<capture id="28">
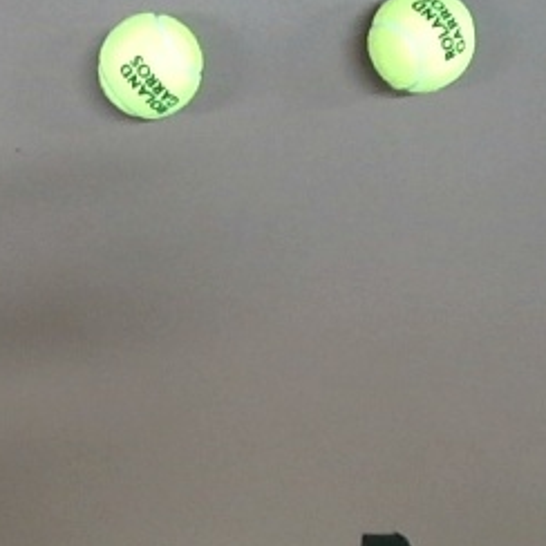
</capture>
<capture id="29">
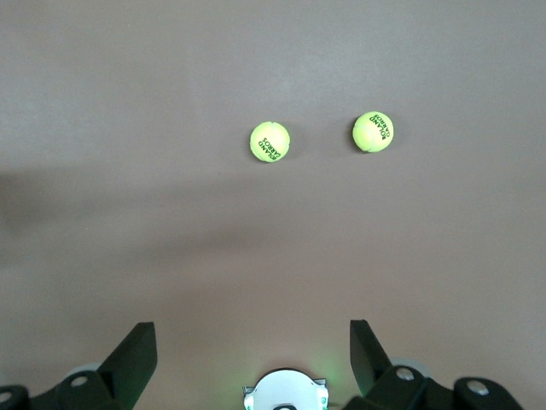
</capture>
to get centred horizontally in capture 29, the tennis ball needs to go left.
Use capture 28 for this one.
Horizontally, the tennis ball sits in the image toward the left.
